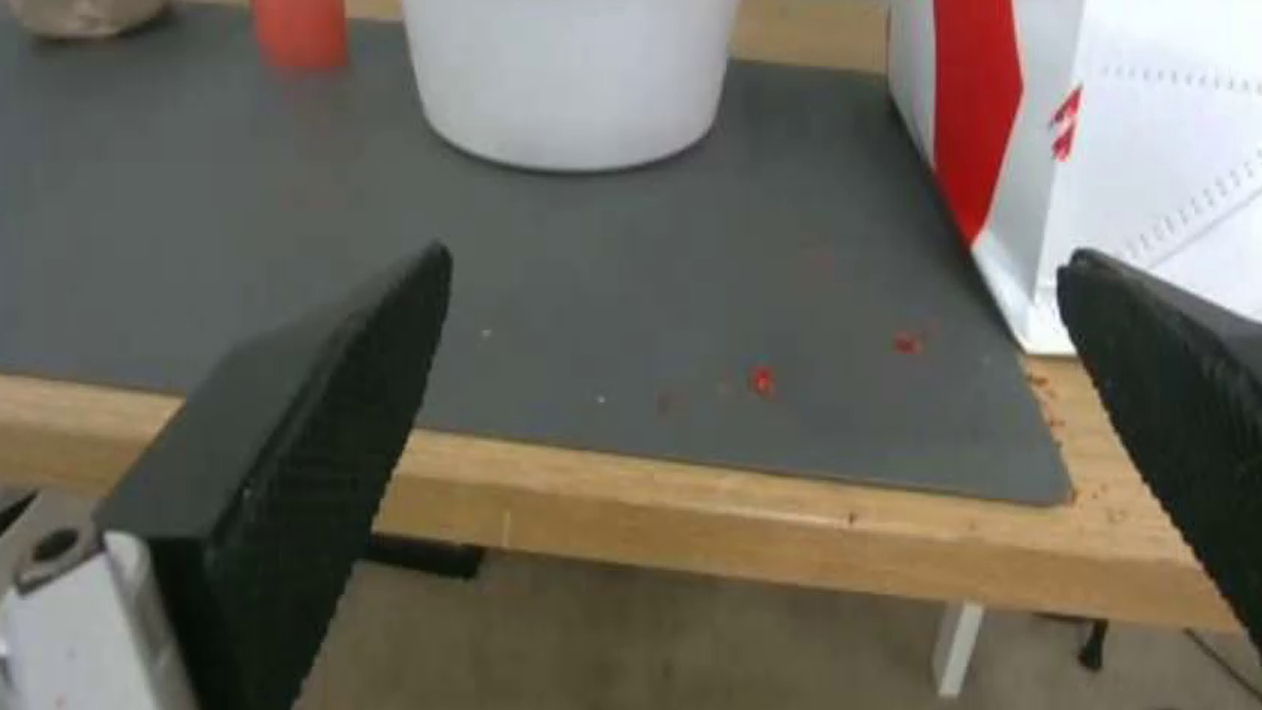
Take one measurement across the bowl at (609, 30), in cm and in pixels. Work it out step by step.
True size ≈ 17.8 cm
Edges: (403, 17), (728, 38)
Size in pixels = √((728 - 403)² + (38 - 17)²) = 326 px
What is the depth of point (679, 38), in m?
0.388
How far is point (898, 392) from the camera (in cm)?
26.8
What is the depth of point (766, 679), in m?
1.170
